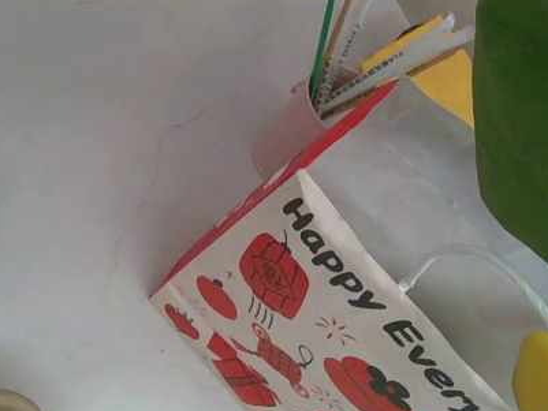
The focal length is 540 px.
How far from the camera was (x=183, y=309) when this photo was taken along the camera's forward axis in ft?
1.38

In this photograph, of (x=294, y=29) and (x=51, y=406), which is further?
(x=294, y=29)

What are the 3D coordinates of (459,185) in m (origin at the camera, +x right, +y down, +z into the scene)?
(0.119, -0.014, 0.353)

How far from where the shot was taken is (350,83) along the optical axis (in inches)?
21.05

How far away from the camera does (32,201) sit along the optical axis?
0.44 meters

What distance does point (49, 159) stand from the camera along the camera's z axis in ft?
1.51

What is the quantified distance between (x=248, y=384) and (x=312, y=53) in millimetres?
432

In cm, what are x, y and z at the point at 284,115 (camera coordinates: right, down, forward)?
(1.0, -8.8, 52.2)

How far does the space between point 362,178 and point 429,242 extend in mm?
67

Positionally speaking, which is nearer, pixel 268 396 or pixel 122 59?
pixel 268 396

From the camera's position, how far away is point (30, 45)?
494 millimetres

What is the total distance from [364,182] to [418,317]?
0.518ft

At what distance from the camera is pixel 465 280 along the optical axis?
398 millimetres

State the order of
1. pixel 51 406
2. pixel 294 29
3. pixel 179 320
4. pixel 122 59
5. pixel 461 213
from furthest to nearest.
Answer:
pixel 294 29
pixel 122 59
pixel 179 320
pixel 51 406
pixel 461 213

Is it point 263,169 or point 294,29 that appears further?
point 294,29

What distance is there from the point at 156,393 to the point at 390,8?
2.168 ft

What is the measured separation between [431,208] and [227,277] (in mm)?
149

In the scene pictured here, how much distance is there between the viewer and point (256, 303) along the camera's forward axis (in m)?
0.34

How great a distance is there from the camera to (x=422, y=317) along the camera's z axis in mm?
248

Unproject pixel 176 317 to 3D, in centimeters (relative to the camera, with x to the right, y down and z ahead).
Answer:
(-7.9, 9.0, 44.0)

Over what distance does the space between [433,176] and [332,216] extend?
0.445 feet

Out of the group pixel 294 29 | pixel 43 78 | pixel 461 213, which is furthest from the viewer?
pixel 294 29

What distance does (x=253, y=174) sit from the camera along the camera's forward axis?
1.855ft
